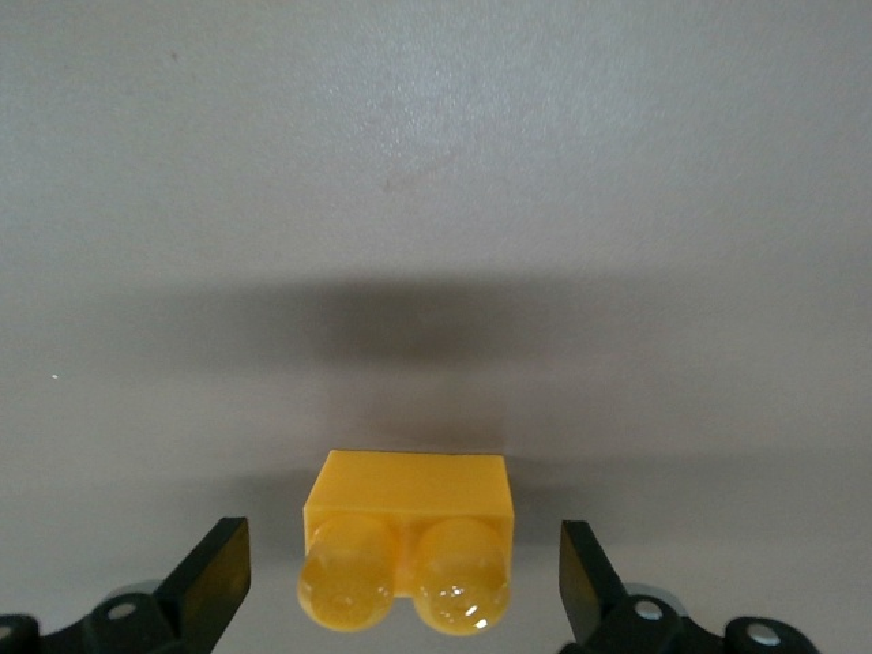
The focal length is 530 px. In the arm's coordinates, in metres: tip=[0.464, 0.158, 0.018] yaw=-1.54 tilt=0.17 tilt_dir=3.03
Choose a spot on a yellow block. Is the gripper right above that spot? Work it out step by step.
Yellow block: pixel (408, 542)
Going straight down, the gripper lands at: (407, 532)
Gap right in the image ≈ 0.001 m
Gap up in the image ≈ 0.005 m
Image right, in the arm's axes = (cos(yaw), sin(yaw)) = (cos(-1.54), sin(-1.54)) = (0.031, -1.000)
Image up, in the arm's axes = (-sin(yaw), cos(yaw)) = (1.000, 0.031)
Move = gap right · image right + gap up · image up = 0.001 · (0.031, -1.000) + 0.005 · (1.000, 0.031) = (0.005, -0.001) m
Goal = tip + move = (0.464, 0.158) + (0.005, -0.001) = (0.469, 0.157) m
Distance to move = √(0.005² + (-0.001)²) = 0.005 m
Lined up (within 0.02 m)? 0.005 < 0.02, so yes
